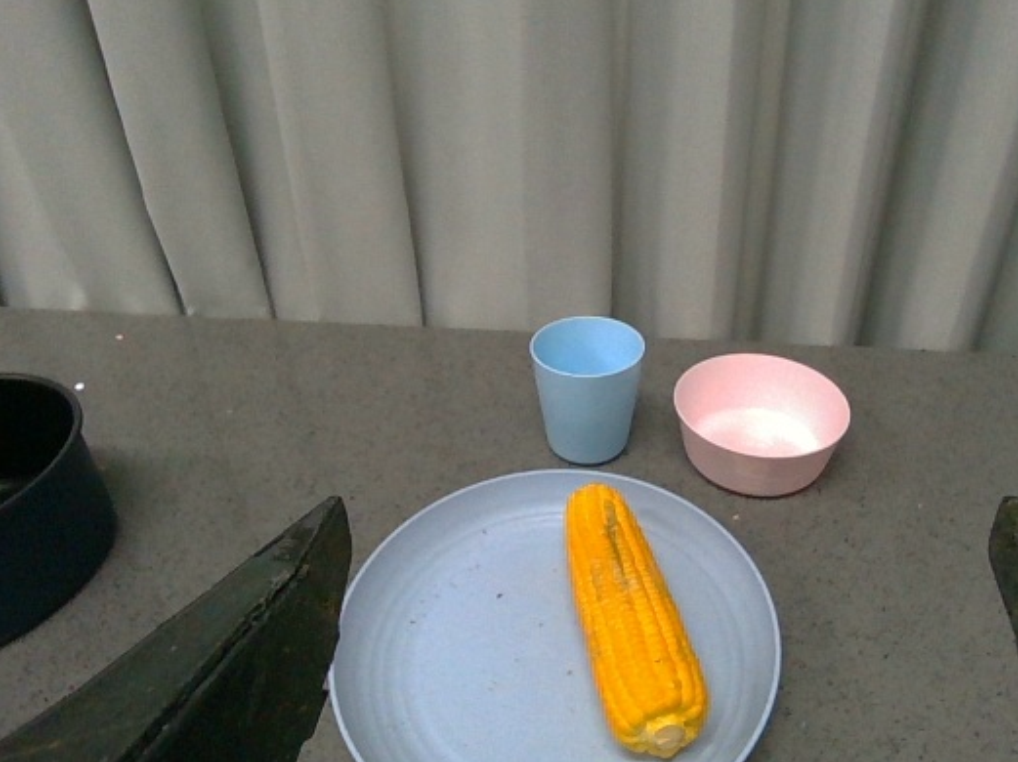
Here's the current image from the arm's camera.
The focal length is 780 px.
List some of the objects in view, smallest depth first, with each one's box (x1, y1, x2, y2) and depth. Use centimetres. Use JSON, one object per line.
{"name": "yellow corn cob", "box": [565, 483, 709, 758], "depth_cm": 34.1}
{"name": "blue cup", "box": [530, 317, 645, 465], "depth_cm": 57.3}
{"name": "pink bowl", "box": [674, 354, 850, 496], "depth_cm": 58.7}

